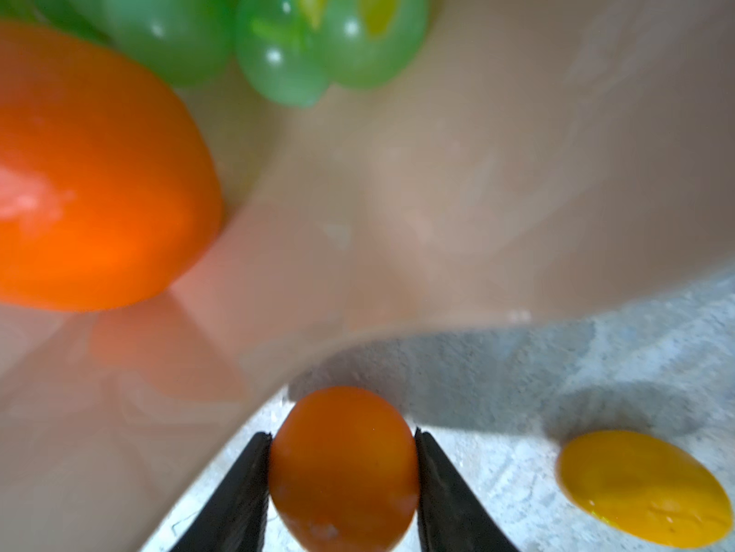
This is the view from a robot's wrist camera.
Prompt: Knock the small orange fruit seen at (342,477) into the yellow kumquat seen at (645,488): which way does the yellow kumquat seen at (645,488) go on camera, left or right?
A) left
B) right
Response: B

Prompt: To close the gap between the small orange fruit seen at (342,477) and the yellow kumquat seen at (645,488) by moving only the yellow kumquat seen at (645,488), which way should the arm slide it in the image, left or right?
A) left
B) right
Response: A

